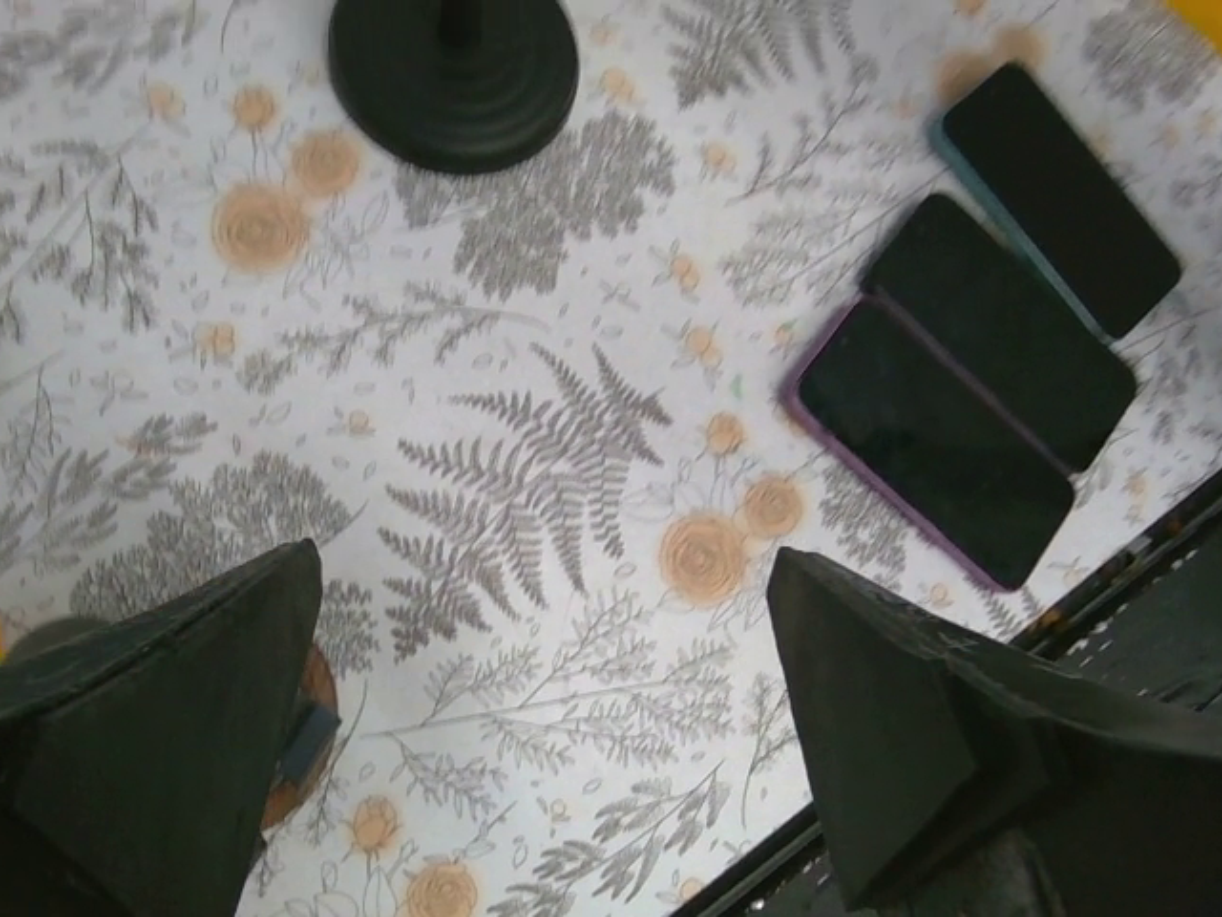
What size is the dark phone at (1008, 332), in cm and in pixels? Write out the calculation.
Physical size ≈ 14.6 cm
Edge pixels: (898, 234), (1115, 427)
Size in pixels = sqrt((1115 - 898)^2 + (427 - 234)^2) = 290 px
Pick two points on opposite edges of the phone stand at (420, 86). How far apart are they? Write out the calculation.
Physical size ≈ 10.7 cm
Edge pixels: (335, 86), (575, 86)
Size in pixels = 575 - 335 = 240 px
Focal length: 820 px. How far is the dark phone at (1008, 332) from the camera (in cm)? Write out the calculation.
Distance from the camera = focal length * physical size / size in pixels = 820 * 14.6 / 290 = 41.3 cm
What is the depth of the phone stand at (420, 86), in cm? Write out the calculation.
Distance from the camera = focal length * physical size / size in pixels = 820 * 10.7 / 240 = 36.6 cm
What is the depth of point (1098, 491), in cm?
40.6
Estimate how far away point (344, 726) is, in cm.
32.5
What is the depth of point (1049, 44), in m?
0.443
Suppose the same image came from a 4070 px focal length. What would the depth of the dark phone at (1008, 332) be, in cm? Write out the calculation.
Distance from the camera = focal length * physical size / size in pixels = 4070 * 14.6 / 290 = 204.9 cm
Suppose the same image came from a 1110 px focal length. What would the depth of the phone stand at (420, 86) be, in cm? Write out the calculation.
Distance from the camera = focal length * physical size / size in pixels = 1110 * 10.7 / 240 = 49.5 cm
